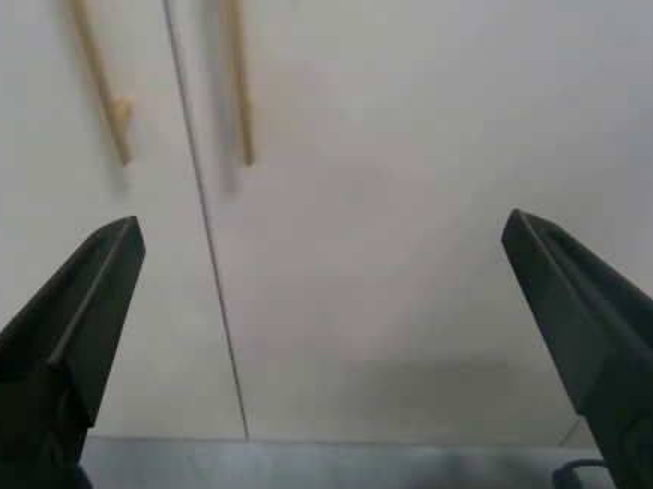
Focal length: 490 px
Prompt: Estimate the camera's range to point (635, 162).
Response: 32.6 centimetres

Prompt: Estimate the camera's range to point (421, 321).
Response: 43.8 centimetres

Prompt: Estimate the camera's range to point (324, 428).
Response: 59.1 centimetres

